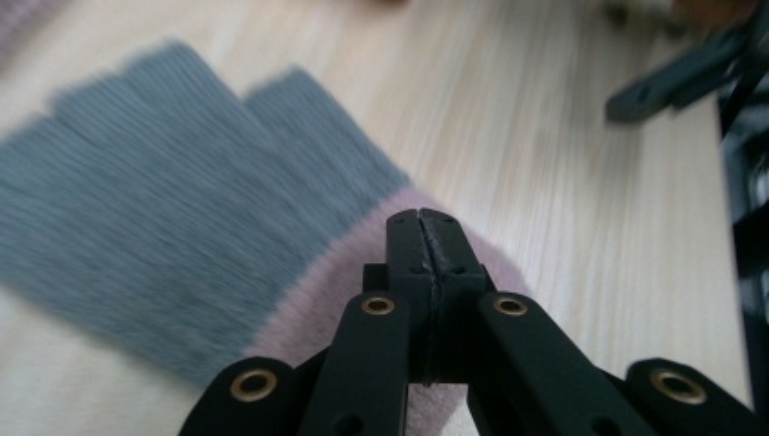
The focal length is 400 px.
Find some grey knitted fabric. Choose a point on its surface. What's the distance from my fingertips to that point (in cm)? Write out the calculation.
Where the fingertips would meet: at (418, 244), depth ~ 11.4 cm
Grey knitted fabric: at (180, 195), depth ~ 12.8 cm
Forward = object depth - fingertip depth = 12.8 - 11.4 = 1.4 cm
Right of the fingertips ~ -7.6 cm
Down from the fingertips ~ -1.5 cm
Distance = sqrt(forward**2 + right**2 + down**2) = sqrt(1.4**2 + (-7.6)**2 + (-1.5)**2) = 7.9 cm
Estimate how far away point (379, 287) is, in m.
0.086
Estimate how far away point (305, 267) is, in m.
0.126
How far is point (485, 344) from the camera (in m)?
0.069
